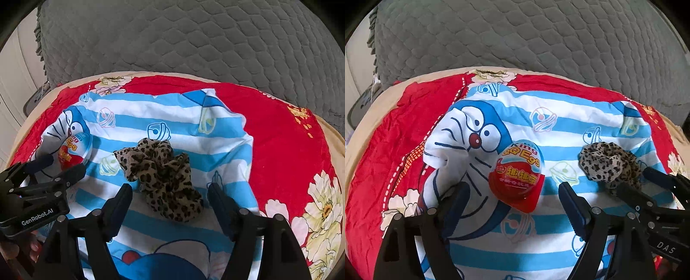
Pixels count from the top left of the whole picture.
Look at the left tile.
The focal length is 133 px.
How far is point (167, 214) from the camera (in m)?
0.116
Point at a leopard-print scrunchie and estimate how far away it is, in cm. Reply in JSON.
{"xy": [161, 173], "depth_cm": 12.3}
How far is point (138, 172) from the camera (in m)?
0.121
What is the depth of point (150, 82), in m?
0.280
